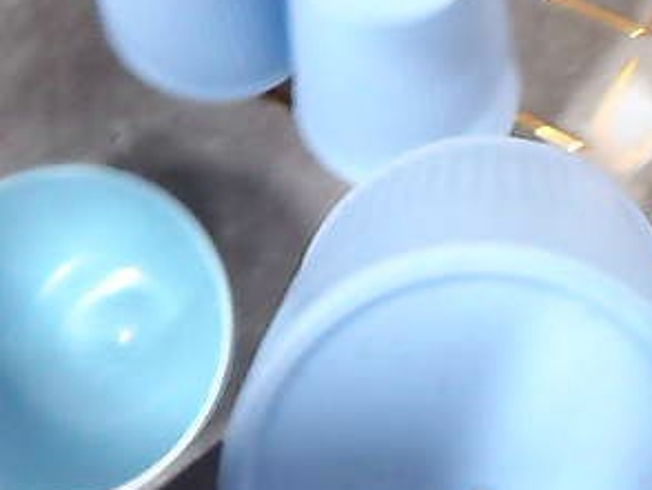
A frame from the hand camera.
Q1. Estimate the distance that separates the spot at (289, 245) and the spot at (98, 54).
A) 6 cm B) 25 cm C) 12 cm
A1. C

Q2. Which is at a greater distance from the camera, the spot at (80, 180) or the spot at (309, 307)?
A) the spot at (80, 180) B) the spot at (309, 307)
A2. A

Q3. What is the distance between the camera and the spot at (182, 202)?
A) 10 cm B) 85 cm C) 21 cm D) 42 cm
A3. D

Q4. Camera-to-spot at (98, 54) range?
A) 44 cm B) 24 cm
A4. A

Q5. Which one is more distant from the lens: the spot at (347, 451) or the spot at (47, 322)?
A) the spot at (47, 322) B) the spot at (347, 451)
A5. A

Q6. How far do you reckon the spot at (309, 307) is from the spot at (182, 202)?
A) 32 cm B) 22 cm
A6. A

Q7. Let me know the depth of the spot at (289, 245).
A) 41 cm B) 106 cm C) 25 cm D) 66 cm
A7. A

